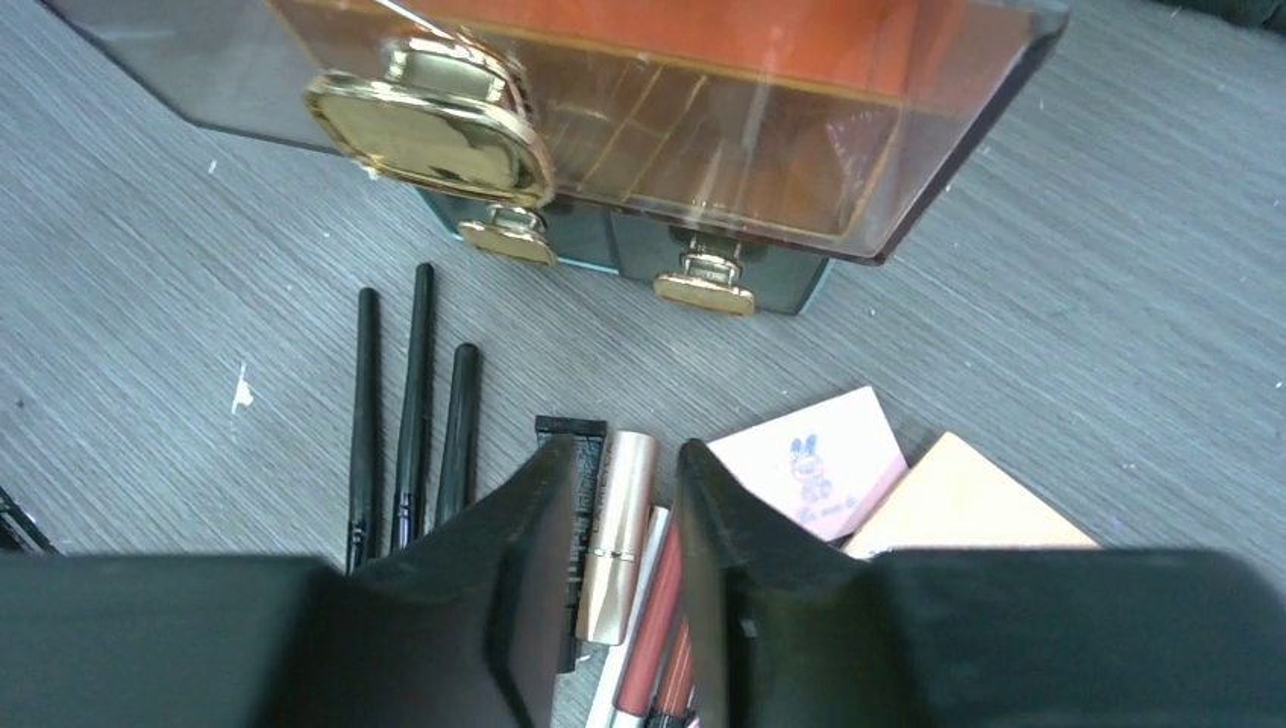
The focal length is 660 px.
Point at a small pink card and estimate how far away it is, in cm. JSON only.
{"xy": [819, 461], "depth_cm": 25.8}
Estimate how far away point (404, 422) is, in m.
0.278
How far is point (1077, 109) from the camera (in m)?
0.300
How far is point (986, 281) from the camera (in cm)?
28.3
